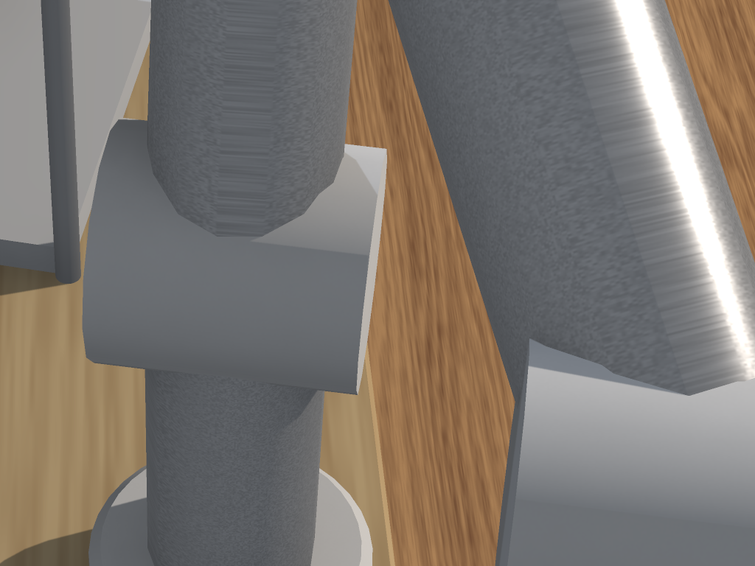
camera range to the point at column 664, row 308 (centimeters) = 44.4
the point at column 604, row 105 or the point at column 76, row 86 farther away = point at column 76, row 86
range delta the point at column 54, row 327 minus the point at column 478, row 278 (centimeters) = 40.0
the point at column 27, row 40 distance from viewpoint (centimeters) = 97.7
